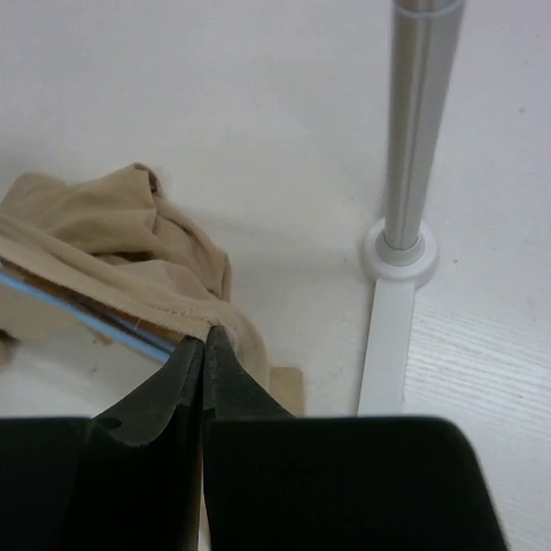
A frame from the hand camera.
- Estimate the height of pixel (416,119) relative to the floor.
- Approx. 20.4 cm.
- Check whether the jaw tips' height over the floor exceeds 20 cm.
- Yes.
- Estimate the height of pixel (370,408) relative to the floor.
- Approx. 1.8 cm.
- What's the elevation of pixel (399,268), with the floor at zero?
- Approx. 3.0 cm.
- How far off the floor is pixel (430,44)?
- Approx. 24.7 cm.
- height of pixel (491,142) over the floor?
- Approx. 0.0 cm.
